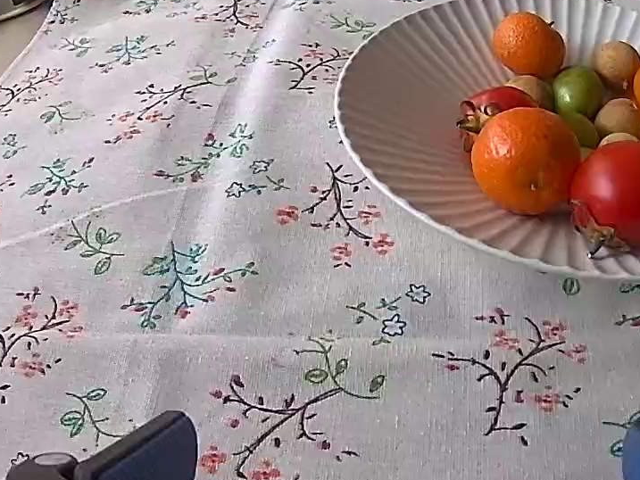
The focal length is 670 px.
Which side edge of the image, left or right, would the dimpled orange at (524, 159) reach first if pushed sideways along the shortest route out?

Right

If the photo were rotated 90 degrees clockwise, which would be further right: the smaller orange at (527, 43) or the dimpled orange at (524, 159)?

The smaller orange

